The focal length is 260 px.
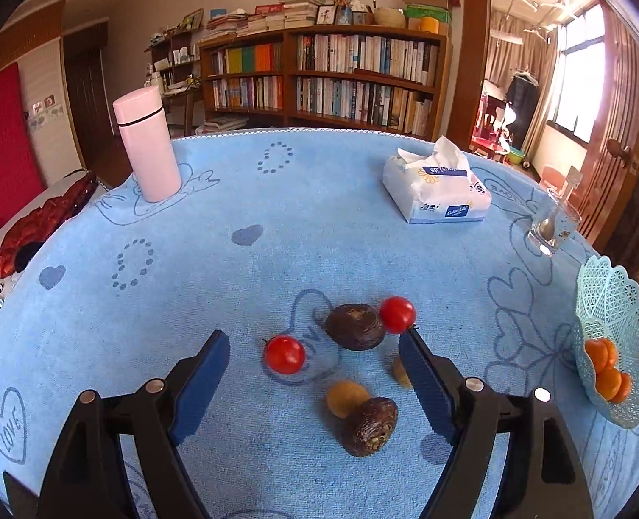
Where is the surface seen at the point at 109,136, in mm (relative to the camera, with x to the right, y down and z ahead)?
(-3673, -2183, 3087)

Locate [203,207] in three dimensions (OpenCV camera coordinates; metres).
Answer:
(-0.140, -0.063, 0.290)

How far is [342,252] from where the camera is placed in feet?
0.806

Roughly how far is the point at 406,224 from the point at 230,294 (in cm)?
20.1

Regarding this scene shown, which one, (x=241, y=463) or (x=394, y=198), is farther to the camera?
(x=394, y=198)

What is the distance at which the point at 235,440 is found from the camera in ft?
0.428

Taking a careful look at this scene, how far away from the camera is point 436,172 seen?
0.276 metres

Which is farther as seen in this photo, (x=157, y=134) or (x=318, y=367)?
(x=157, y=134)

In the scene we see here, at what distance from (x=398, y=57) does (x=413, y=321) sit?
4.017 ft

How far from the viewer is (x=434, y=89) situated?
85.4 centimetres

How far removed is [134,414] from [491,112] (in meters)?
3.258

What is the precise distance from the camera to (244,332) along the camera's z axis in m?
0.186

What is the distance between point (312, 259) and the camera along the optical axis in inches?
9.36

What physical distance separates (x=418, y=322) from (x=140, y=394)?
0.642 feet

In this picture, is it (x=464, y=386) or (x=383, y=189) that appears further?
(x=383, y=189)

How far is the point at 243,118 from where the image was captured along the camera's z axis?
5.266 feet

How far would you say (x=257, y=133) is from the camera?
391 mm
